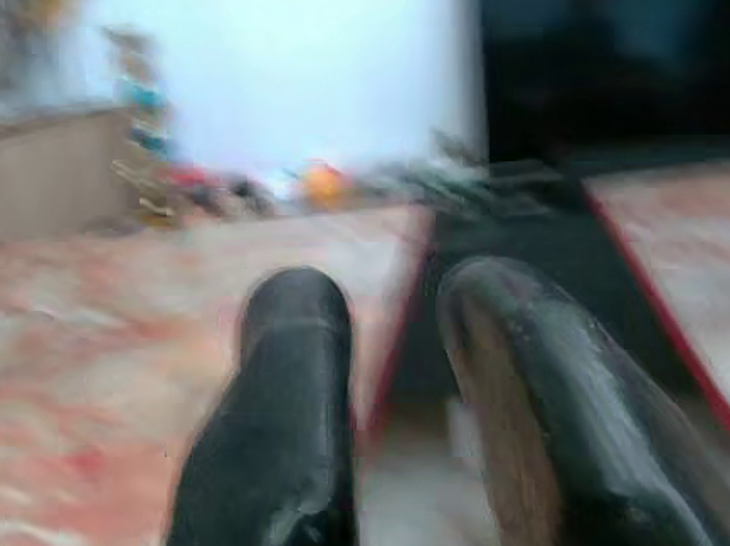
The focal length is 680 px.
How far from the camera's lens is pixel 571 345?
0.069m

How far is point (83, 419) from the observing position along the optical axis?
0.416 meters

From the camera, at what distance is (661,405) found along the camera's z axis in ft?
0.217

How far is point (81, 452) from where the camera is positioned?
1.240ft

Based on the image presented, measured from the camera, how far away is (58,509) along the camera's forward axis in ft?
1.076

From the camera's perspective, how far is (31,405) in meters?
0.442

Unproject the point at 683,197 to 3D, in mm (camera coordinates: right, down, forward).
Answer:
(387, -91, 853)

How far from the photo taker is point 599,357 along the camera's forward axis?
6.8cm

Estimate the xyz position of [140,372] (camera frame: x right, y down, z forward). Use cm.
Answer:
(-16.2, 7.2, 47.7)

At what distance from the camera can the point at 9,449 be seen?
0.388 metres

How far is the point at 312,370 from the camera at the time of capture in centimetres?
6.7
